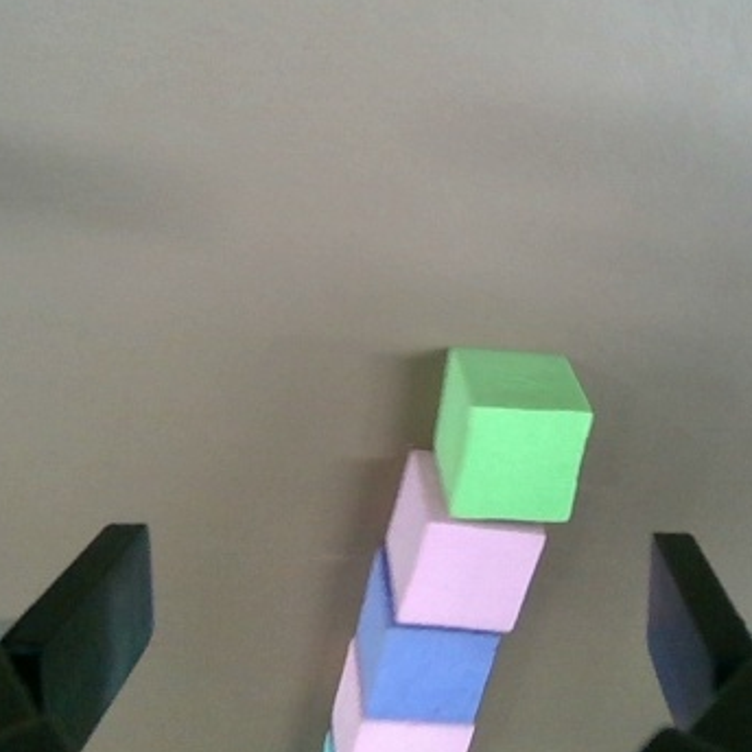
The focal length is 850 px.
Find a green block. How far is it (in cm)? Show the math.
Position in the image: (514, 409)
Endpoints: (507, 519), (518, 353)
Size in pixels = √((518 - 507)² + (519 - 353)²) = 166 px
Actual size ≈ 7.9 cm
Depth = focal length × actual size / size in pixels = 850 × 7.9 / 166 = 40.5 cm
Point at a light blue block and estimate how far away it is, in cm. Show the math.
Position in the image: (420, 672)
Endpoints: (359, 629), (491, 667)
Size in pixels = √((491 - 359)² + (667 - 629)²) = 137 px
Actual size ≈ 7.3 cm
Depth = focal length × actual size / size in pixels = 850 × 7.3 / 137 = 45.3 cm
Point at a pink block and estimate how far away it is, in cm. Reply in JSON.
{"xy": [460, 573], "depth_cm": 39.3}
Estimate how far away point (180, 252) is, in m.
0.385
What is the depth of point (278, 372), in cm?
41.3
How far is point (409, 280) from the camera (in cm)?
40.8
